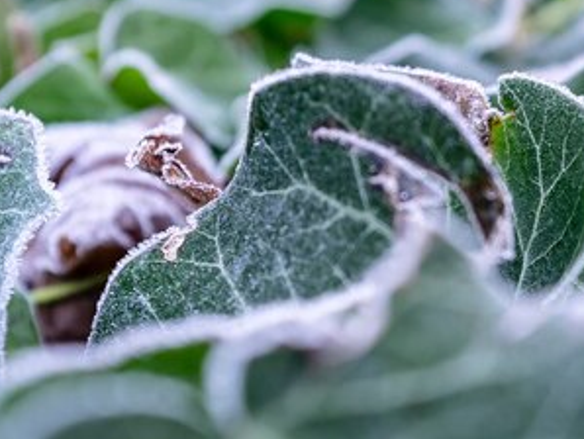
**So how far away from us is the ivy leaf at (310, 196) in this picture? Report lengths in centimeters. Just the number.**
15.1

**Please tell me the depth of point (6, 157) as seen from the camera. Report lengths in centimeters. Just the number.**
16.2

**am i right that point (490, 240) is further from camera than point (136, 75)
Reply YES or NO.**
NO.

